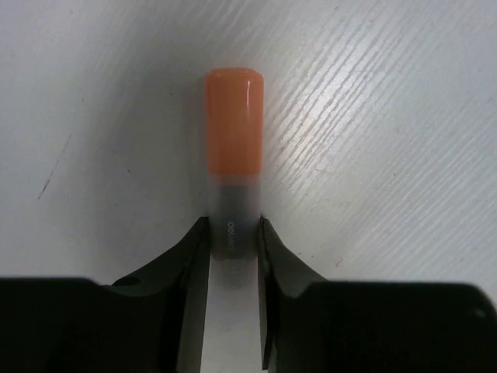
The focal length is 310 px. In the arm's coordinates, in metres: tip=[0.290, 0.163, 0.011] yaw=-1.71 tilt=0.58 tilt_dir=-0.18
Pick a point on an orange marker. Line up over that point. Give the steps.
Orange marker: pixel (232, 123)
Spot straight below the gripper: (235, 224)
Error right in the picture: about -0.001 m
Error up in the picture: about 0.050 m
Picture right, in the arm's axes = (cos(yaw), sin(yaw)) = (cos(-1.71), sin(-1.71)) = (-0.139, -0.990)
Picture up, in the arm's axes = (-sin(yaw), cos(yaw)) = (0.990, -0.139)
Move = error right * picture right + error up * picture up = -0.001 * (-0.139, -0.990) + 0.050 * (0.990, -0.139) = (0.050, -0.006) m
Target = tip + move = (0.290, 0.163) + (0.050, -0.006) = (0.340, 0.157) m
Distance to move = sqrt(0.050^2 + (-0.006)^2) = 0.050 m
Lined up to begin with (within 0.02 m)? 0.050 >= 0.02, so no
